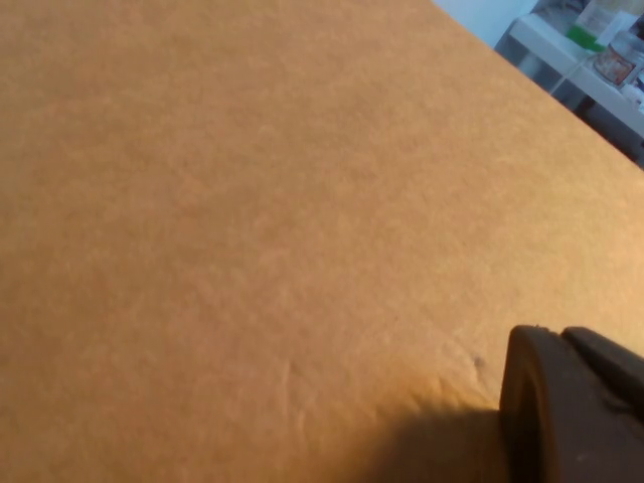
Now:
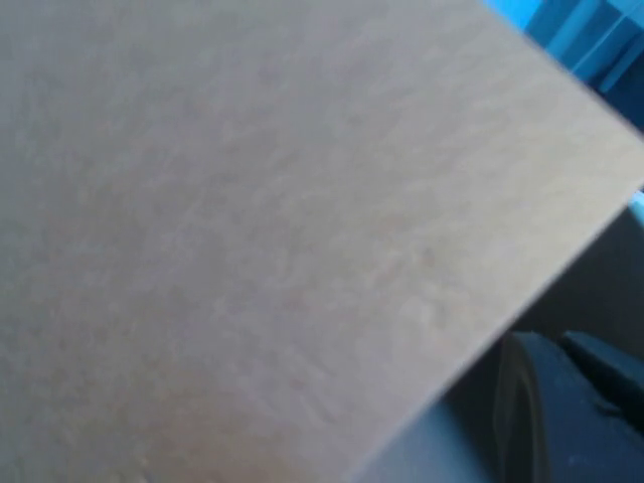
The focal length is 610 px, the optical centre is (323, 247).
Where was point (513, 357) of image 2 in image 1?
on the gripper
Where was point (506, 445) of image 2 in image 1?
on the gripper
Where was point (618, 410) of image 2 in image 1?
on the gripper
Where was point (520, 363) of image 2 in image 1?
on the gripper
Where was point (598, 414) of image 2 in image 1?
on the gripper
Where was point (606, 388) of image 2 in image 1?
on the gripper
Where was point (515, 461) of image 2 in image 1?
on the gripper
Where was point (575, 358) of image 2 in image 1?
on the gripper
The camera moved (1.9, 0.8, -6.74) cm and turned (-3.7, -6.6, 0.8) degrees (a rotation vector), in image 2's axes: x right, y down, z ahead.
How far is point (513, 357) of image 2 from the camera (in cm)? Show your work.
Same point in image 1: it moves with the camera, so can't triangulate
Depth by eye ~ 11.0 cm
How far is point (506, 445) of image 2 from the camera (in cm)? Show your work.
Same point in image 1: it moves with the camera, so can't triangulate
Depth by eye ~ 10.9 cm
